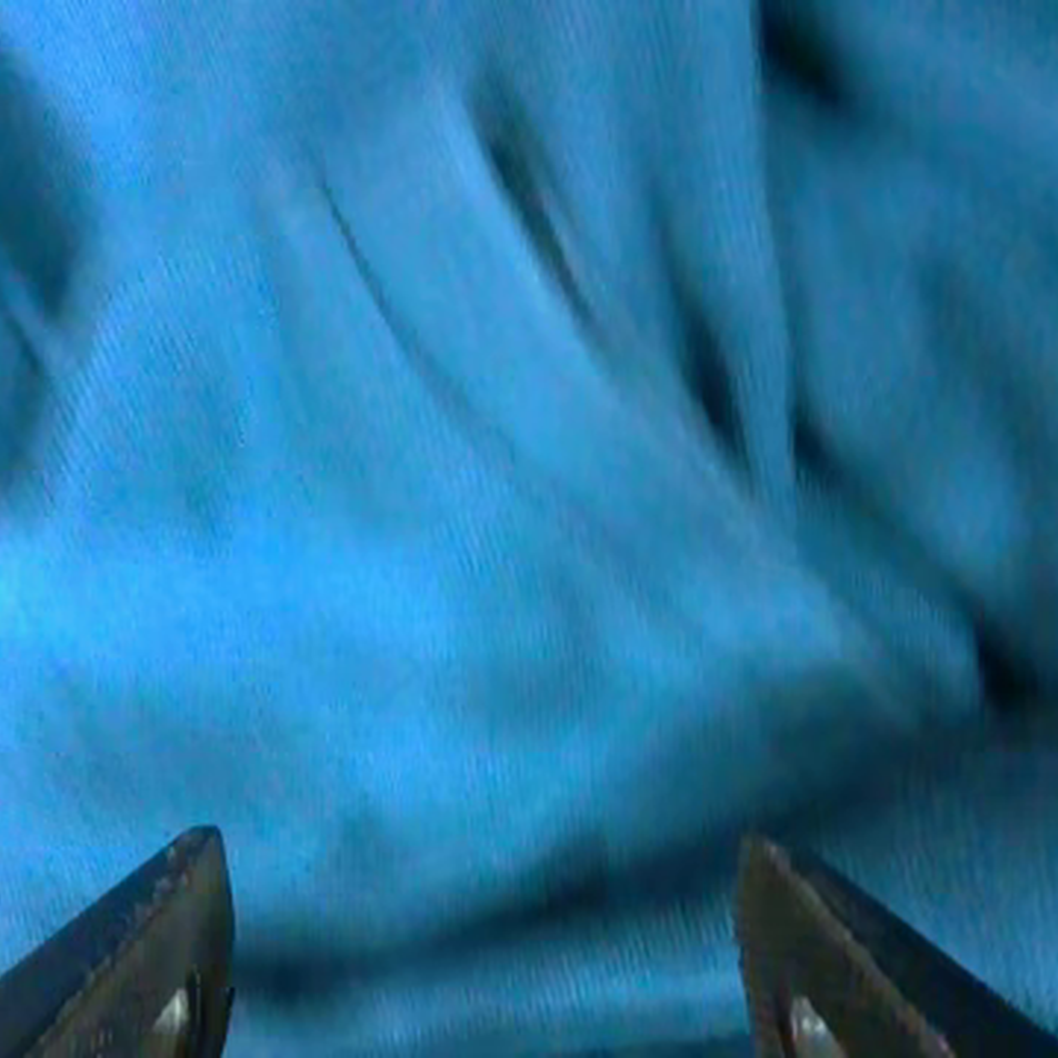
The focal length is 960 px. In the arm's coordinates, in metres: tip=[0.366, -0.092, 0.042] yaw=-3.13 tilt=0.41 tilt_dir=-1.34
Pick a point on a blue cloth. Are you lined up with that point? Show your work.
Blue cloth: at (568, 407)
Where the gripper would land: (537, 745)
Gap right in the image ≈ 0.005 m
Gap up in the image ≈ 0.051 m
Image right, in the arm's axes = (cos(yaw), sin(yaw)) = (cos(-3.13), sin(-3.13)) = (-1.000, -0.012)
Image up, in the arm's axes = (-sin(yaw), cos(yaw)) = (0.012, -1.000)
Move = gap right * image right + gap up * image up = 0.005 * (-1.000, -0.012) + 0.051 * (0.012, -1.000) = (-0.004, -0.051) m
Goal = tip + move = (0.366, -0.092) + (-0.004, -0.051) = (0.362, -0.143) m
Distance to move = sqrt((-0.004)^2 + (-0.051)^2) = 0.051 m
Lined up (within 0.02 m)? 0.051 >= 0.02, so no
